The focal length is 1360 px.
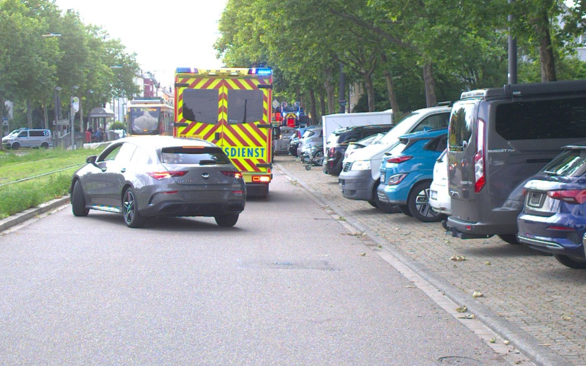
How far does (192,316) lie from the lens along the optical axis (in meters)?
11.3

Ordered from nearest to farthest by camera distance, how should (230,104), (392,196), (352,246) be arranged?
(352,246), (392,196), (230,104)

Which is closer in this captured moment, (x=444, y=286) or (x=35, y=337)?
(x=35, y=337)

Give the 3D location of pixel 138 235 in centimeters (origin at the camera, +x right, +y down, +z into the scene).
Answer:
(-224, 76, 1983)

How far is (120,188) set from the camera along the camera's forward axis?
2256cm

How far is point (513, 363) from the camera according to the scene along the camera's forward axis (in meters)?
9.34

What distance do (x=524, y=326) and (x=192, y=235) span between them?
9.78 meters

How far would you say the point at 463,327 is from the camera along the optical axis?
11076mm

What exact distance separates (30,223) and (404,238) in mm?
6093

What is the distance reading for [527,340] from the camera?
397 inches

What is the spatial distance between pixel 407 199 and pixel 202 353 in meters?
13.3

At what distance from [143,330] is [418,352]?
7.01ft

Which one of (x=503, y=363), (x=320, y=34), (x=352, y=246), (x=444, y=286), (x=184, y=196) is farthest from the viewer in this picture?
(x=320, y=34)

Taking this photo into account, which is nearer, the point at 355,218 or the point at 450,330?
the point at 450,330

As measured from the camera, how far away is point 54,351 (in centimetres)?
945

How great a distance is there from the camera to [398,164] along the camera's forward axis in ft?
75.1

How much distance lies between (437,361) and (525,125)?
7392mm

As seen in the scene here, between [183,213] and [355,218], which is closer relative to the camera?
[183,213]

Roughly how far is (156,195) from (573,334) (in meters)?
11.5

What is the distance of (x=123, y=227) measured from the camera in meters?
21.4

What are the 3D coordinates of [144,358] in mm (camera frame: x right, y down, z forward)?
(-1007, 1183, 9258)

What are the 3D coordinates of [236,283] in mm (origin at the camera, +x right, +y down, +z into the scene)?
(-577, 1010, 13868)

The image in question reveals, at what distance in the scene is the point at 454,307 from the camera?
40.3 ft
